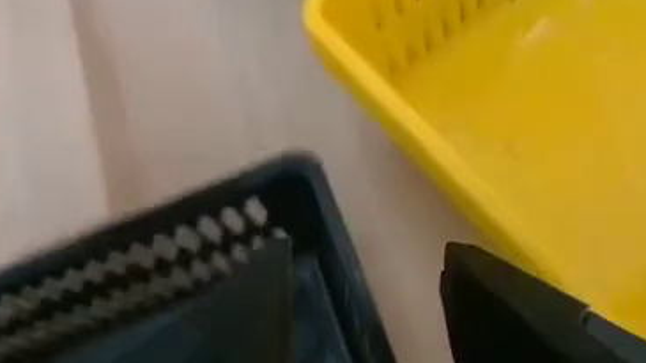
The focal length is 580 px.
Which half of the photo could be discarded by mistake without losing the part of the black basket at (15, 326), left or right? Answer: right
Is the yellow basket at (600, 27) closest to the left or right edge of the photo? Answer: right
